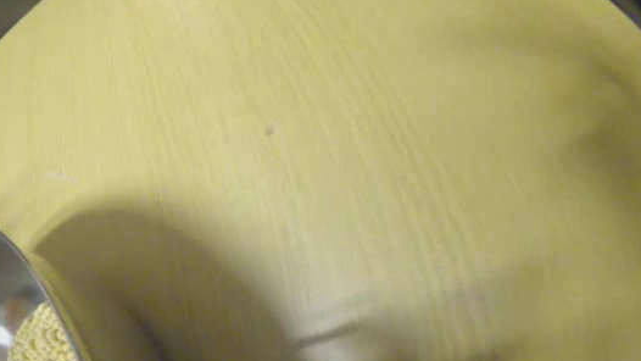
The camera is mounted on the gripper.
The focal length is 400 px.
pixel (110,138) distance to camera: 9.0 in
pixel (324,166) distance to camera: 7.0 in
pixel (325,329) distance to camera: 6.0 in
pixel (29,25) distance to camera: 13.4 in
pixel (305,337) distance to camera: 6.0 in
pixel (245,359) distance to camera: 6.2 in
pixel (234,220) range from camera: 7.2 in
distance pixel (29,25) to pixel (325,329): 18.6 in
